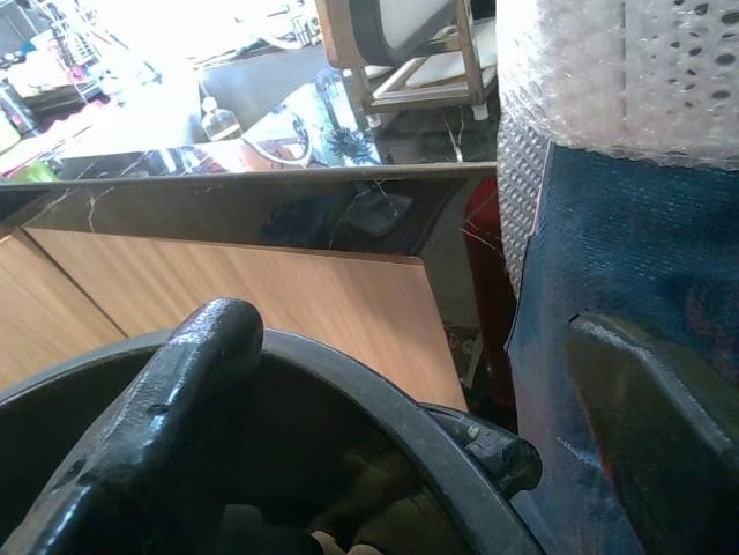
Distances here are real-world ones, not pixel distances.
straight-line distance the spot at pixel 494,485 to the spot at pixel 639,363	3.3 centimeters
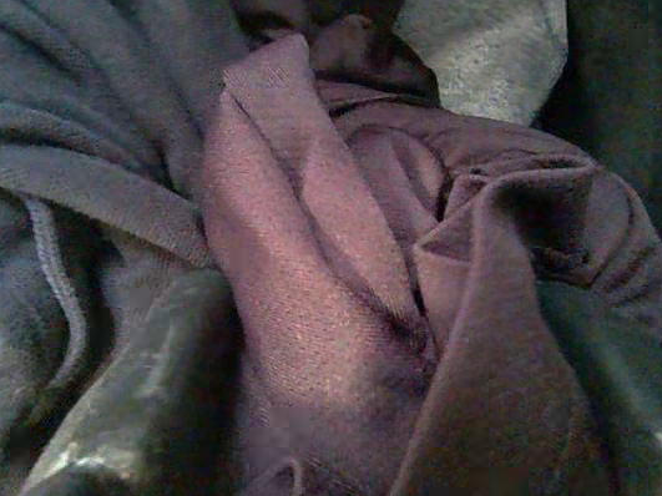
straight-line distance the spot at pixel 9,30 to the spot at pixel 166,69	3.0 centimeters
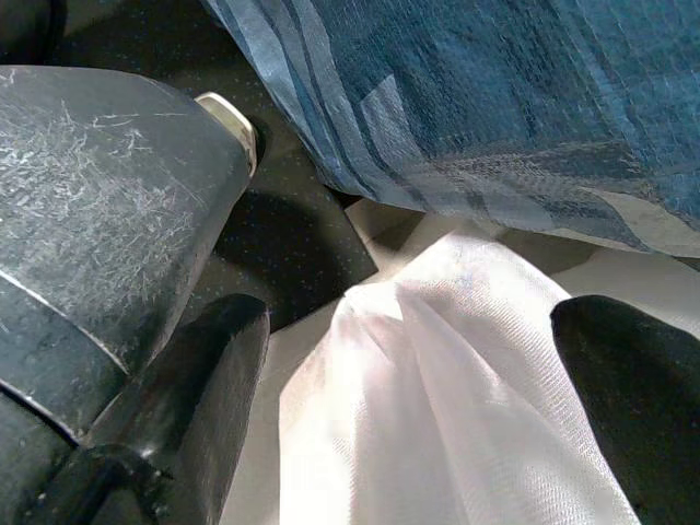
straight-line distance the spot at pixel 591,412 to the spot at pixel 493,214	15.7 centimeters
